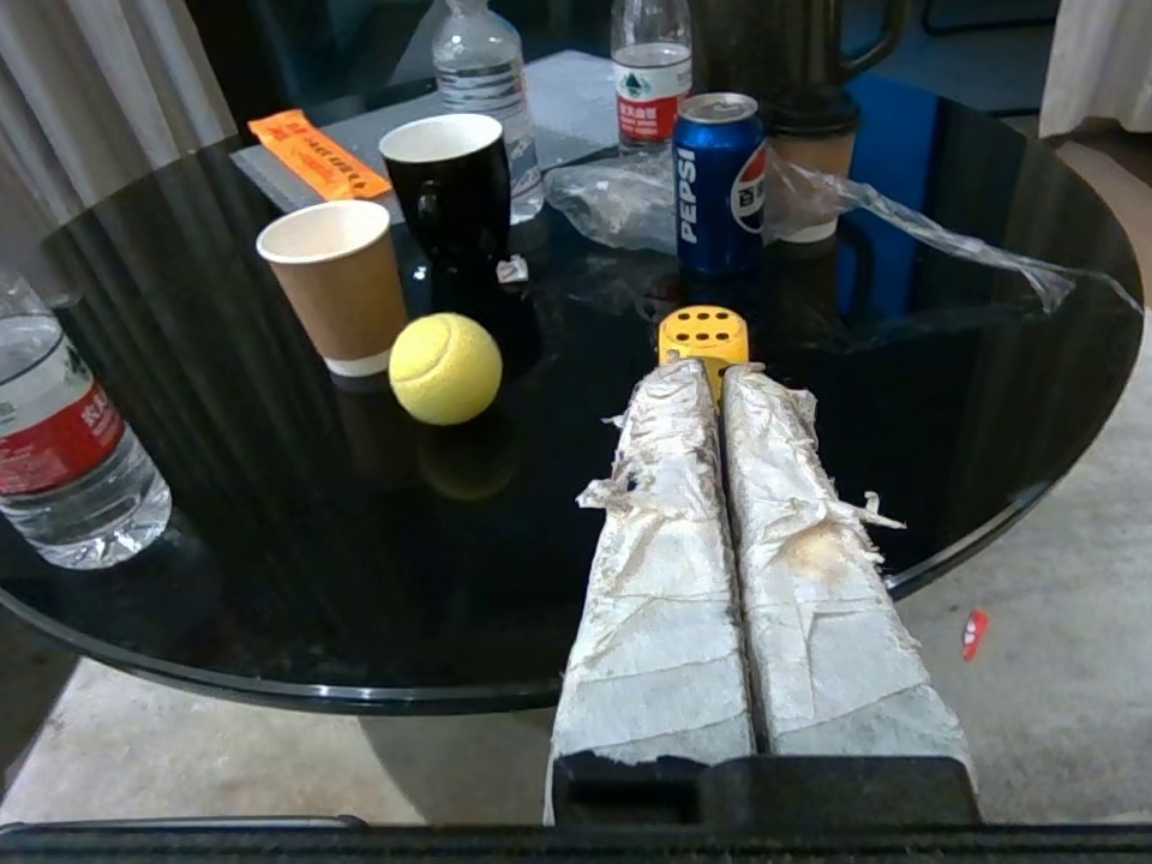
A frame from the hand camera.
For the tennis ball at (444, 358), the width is 63 mm.
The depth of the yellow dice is 444 mm.
